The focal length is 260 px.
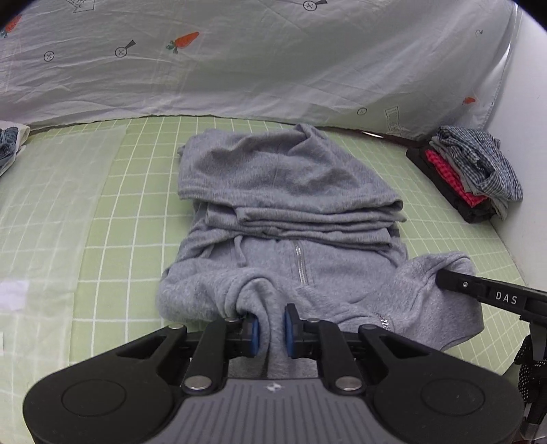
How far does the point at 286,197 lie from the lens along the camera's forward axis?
1.078 feet

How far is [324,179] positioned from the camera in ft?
1.136

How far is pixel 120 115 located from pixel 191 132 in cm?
20.1

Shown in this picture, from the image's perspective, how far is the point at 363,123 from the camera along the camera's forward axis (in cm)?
59.4

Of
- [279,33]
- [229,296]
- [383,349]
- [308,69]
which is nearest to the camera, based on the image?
[383,349]

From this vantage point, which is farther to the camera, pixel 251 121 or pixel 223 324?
pixel 251 121

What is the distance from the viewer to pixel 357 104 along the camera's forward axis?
543mm

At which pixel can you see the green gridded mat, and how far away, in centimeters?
(103, 212), 29.0 centimeters

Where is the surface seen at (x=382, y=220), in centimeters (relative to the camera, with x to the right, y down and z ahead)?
(16.4, -4.2, 35.7)

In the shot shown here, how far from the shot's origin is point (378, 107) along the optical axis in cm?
55.5

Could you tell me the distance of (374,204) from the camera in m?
0.340

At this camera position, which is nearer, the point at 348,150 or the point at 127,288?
the point at 127,288

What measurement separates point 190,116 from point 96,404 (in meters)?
0.581

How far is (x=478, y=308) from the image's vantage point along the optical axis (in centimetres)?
17.2

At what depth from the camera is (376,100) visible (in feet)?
1.757

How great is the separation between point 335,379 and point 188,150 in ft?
1.070

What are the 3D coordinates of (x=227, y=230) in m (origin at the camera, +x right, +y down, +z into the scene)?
(-0.052, -0.021, 0.291)

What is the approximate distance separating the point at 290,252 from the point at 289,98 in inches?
17.09
